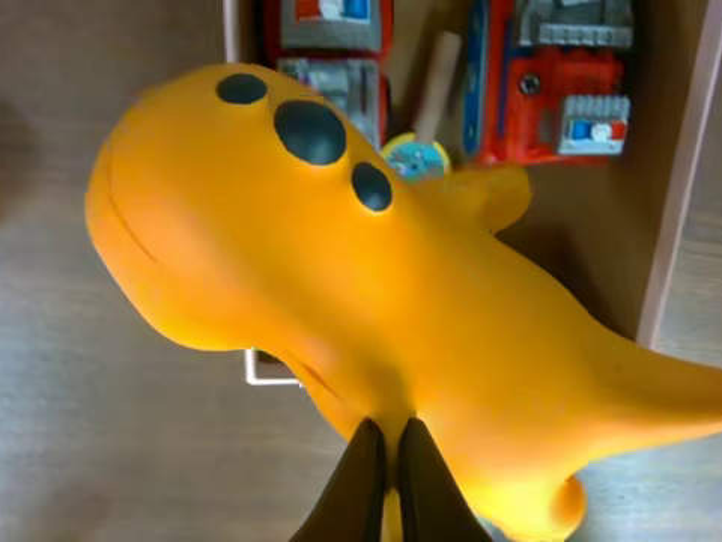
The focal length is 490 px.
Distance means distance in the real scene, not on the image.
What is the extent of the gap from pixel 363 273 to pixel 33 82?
251 mm

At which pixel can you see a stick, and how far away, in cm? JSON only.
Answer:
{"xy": [438, 88], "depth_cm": 25.8}

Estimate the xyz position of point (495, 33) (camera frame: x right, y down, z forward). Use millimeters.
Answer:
(65, -115, 231)

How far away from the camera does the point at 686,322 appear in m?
0.336

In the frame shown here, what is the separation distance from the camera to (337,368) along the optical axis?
97 mm

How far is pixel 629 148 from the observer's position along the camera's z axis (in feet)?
0.762

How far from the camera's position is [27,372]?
0.306 meters

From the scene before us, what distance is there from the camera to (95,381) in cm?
31.2

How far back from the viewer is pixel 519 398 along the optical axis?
0.338 ft

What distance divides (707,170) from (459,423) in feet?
0.996

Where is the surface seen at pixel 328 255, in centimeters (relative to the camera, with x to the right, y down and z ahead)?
(-0.6, -0.3, 9.5)

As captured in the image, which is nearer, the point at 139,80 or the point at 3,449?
the point at 139,80

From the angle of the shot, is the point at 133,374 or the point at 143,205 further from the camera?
the point at 133,374

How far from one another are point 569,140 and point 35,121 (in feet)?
0.873

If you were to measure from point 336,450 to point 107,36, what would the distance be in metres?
0.282

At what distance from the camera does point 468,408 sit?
0.335 feet

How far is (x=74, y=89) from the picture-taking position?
26.1cm

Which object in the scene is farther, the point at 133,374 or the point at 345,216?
the point at 133,374
